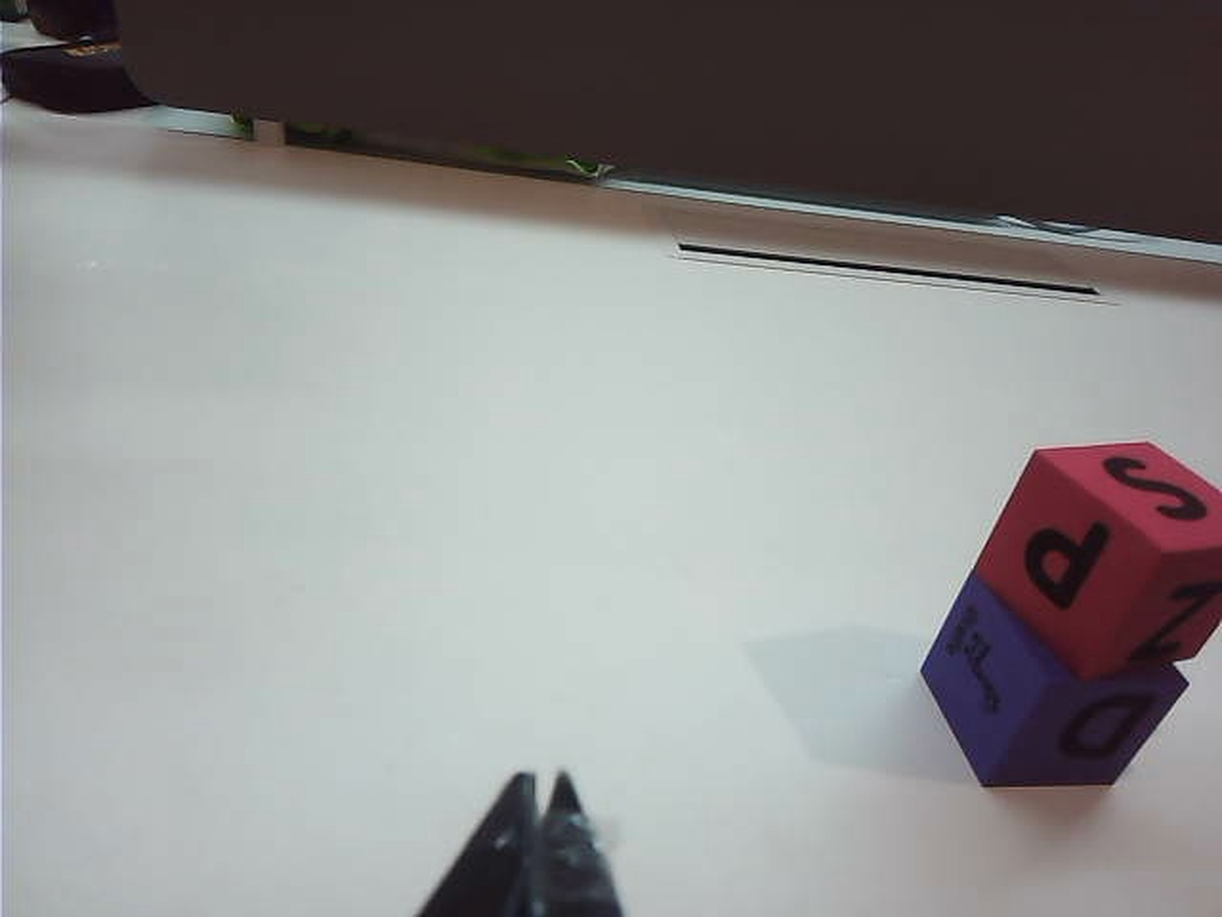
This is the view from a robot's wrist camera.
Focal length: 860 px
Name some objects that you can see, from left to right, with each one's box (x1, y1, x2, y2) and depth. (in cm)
- black case: [0, 40, 153, 113], 70.5 cm
- blue letter cube: [922, 575, 1188, 785], 27.3 cm
- red letter cube: [976, 443, 1222, 678], 25.1 cm

